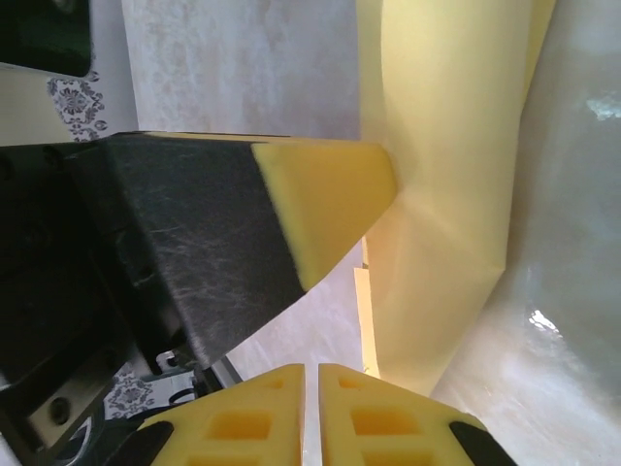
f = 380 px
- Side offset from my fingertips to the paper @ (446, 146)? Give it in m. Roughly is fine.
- 0.03 m right or so.
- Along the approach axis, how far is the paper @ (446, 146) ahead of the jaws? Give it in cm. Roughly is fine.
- About 2 cm, forward only.
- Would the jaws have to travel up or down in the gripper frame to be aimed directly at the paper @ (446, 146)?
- Move the gripper up.
